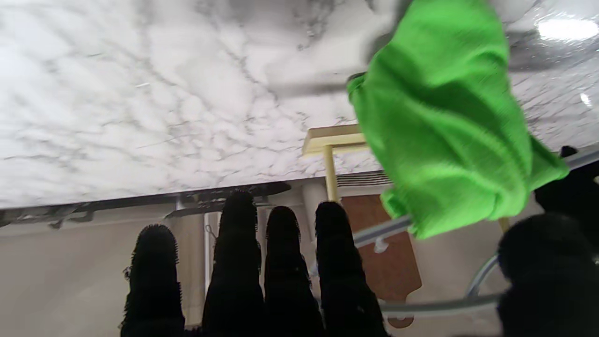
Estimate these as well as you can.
- How far away does the spot at pixel x=299, y=110 sit from the point where this was shot?
A. 17.2 centimeters
B. 31.7 centimeters
C. 58.5 centimeters
- B
- By what amount is the spot at pixel x=403, y=301 deeper than the spot at pixel x=311, y=73?
A. 61.7 centimeters
B. 33.6 centimeters
- B
- Range to the spot at pixel x=149, y=70?
A. 88.0 centimeters
B. 21.6 centimeters
C. 43.6 centimeters
- B
- Would you say the spot at pixel x=101, y=301 or the spot at pixel x=443, y=320 is farther from the camera?
A. the spot at pixel x=443, y=320
B. the spot at pixel x=101, y=301
- A
- Can you tell how far the spot at pixel x=487, y=225 is from the camera?
A. 72.7 centimeters
B. 114.1 centimeters
- A
- Could you tell me how far apart the spot at pixel x=299, y=110 and the spot at pixel x=443, y=320 really are?
A. 106.5 centimeters
B. 60.9 centimeters
C. 19.9 centimeters
D. 34.8 centimeters
- B
